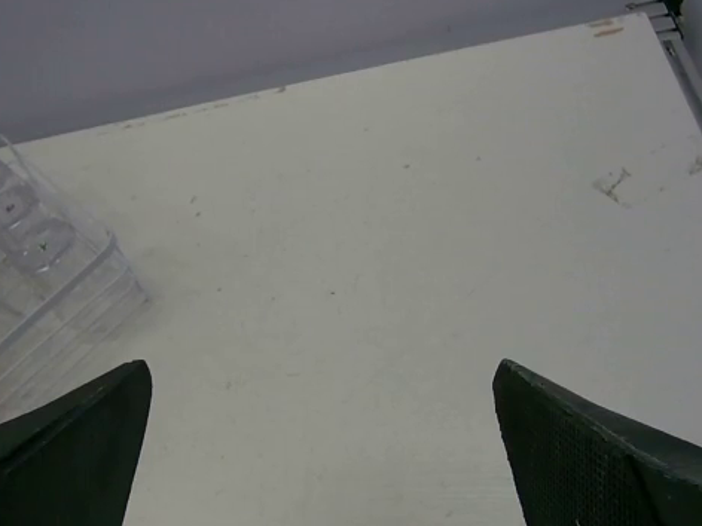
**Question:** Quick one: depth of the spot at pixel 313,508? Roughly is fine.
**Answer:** 453 mm

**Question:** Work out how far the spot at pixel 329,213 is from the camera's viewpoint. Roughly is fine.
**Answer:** 630 mm

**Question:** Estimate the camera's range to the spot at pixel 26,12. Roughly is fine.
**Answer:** 723 mm

